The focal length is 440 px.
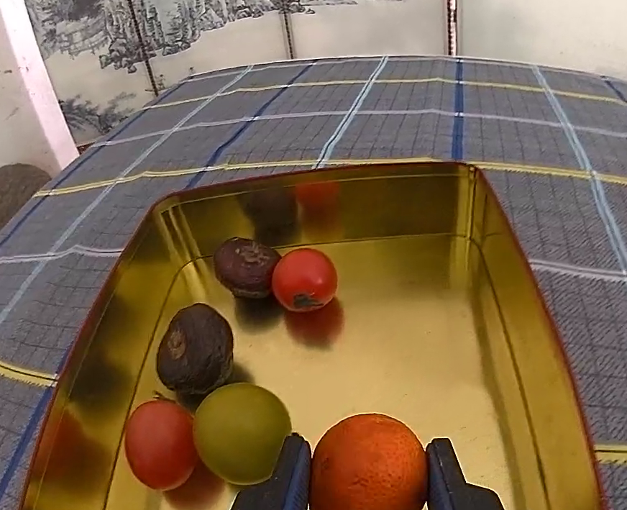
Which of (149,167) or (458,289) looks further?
(149,167)

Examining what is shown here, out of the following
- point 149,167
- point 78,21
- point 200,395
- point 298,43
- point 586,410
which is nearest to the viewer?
point 586,410

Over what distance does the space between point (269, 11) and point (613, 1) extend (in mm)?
859

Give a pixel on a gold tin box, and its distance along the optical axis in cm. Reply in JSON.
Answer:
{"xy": [536, 308], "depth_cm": 14.1}

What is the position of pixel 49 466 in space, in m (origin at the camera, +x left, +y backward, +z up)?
(0.097, -0.124, -0.069)

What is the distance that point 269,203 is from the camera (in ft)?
0.782

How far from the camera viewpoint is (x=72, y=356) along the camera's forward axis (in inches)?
6.01

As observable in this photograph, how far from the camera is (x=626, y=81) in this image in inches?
19.09

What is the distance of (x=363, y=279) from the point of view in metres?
0.230

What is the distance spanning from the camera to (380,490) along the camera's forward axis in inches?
3.49

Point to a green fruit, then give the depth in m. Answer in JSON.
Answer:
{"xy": [242, 434], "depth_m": 0.138}

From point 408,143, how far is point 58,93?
164.6 cm

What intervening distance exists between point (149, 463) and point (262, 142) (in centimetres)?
31.0

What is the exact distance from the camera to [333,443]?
100 mm

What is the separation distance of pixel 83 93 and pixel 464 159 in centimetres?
158.5

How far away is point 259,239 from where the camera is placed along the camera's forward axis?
0.253 meters

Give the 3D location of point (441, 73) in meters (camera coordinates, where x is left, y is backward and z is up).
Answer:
(-0.151, -0.505, 0.232)

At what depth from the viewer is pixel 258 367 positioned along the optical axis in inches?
7.77

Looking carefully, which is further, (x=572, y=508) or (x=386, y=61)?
(x=386, y=61)
